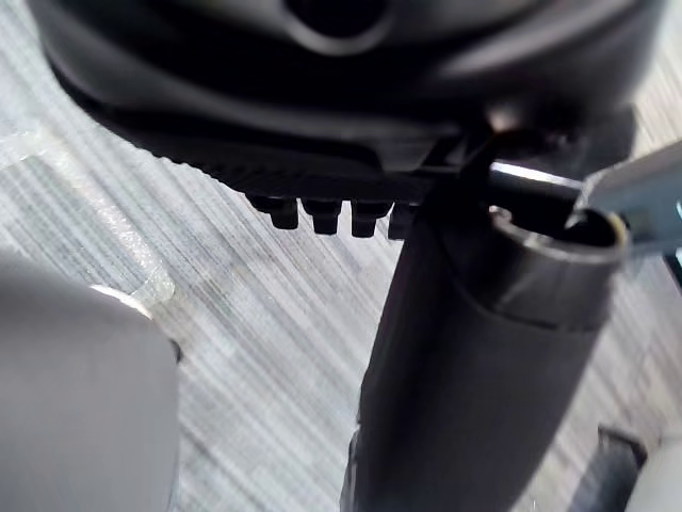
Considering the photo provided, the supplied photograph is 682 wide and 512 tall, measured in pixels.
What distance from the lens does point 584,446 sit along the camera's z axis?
36.83 inches

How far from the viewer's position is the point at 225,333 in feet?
1.78

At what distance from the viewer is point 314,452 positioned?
1.923ft

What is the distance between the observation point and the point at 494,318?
47 mm

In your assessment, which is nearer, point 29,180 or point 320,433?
point 29,180

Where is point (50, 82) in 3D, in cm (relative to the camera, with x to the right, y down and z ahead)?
(-46.9, -29.1, 47.4)

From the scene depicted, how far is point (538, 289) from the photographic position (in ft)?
0.15

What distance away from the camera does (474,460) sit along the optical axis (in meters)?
0.05

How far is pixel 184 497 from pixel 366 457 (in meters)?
0.59

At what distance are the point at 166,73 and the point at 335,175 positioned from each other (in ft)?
0.10

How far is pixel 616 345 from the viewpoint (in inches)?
43.37

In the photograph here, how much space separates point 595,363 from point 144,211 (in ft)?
4.24

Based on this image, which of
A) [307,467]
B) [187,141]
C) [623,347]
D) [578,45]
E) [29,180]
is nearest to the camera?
[578,45]

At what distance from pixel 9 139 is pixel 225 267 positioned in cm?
35.1

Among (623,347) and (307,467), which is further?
(623,347)

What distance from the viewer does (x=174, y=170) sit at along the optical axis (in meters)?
0.54

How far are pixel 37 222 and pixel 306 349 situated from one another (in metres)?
0.45

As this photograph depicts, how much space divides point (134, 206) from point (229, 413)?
373 mm

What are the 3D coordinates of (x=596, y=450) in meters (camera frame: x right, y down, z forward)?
(0.749, 0.553, 0.962)

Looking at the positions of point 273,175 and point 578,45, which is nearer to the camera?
point 578,45

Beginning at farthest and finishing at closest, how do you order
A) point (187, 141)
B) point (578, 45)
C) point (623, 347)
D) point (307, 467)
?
point (623, 347) > point (307, 467) > point (187, 141) > point (578, 45)

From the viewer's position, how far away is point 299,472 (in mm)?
571

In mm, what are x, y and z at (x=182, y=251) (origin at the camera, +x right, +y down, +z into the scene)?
(-286, -34, 527)
